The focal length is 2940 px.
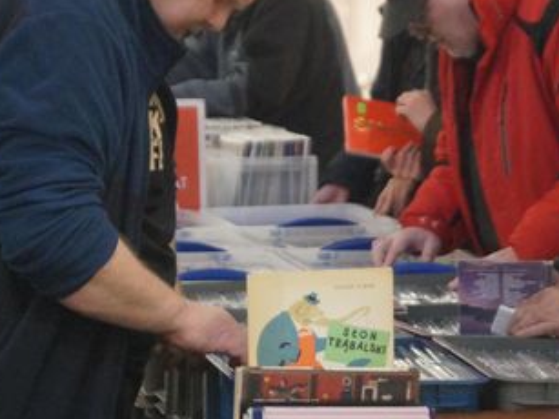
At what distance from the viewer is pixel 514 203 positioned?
6471 millimetres

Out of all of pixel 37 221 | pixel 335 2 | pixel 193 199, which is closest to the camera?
pixel 37 221

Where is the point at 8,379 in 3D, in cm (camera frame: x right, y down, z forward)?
(-42, 26, 453)

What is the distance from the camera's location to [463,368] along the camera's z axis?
16.3 feet

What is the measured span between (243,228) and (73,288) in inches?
130

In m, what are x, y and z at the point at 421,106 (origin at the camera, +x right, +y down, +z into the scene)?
(0.37, -0.27, 7.60)

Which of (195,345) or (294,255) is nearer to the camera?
(195,345)

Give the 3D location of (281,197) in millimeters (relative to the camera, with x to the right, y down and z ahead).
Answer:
(6, -36, 8940)

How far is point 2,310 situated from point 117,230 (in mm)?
221

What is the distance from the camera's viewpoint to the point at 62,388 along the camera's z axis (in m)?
4.61

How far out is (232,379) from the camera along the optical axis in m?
4.80

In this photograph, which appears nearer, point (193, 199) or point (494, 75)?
point (494, 75)

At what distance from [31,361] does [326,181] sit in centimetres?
432

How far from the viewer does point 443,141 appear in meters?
7.36

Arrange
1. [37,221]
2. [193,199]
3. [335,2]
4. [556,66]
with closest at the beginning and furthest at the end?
[37,221] → [556,66] → [193,199] → [335,2]

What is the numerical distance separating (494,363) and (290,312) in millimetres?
676

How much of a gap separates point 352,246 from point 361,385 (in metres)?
2.99

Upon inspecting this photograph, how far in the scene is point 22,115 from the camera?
4.29m

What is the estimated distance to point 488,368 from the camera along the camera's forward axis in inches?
195

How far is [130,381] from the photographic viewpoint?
16.6 ft

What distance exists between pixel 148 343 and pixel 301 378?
2.45 feet

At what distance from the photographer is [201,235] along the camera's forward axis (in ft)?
24.2

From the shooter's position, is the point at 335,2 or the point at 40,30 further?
the point at 335,2
